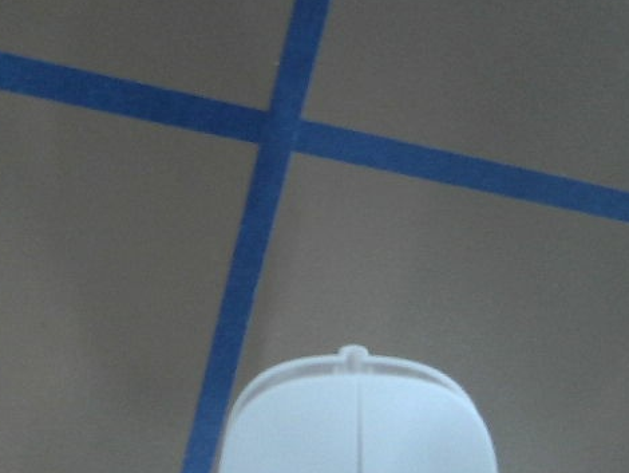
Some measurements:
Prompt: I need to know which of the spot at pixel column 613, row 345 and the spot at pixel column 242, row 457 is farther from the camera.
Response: The spot at pixel column 613, row 345.

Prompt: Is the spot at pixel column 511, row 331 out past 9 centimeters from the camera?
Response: Yep.

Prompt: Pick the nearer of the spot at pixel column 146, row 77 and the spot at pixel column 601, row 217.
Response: The spot at pixel column 146, row 77.

